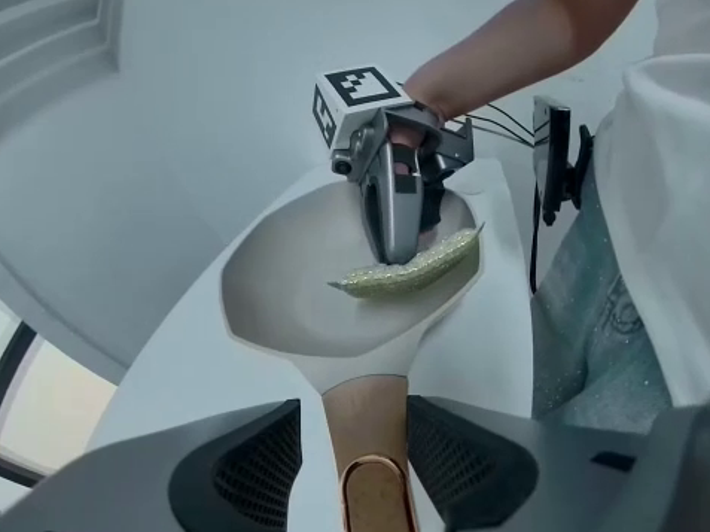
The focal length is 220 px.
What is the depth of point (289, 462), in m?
0.07
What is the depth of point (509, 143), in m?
0.46
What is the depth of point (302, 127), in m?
0.64
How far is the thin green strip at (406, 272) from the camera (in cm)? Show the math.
Real size ≈ 10.4 cm
Edges: (350, 293), (477, 246)
Size in pixels = √((477 - 350)² + (293 - 246)²) = 135 px
Distance = focal length · real size / size in pixels = 220 · 10.4 / 135 = 16.9 cm
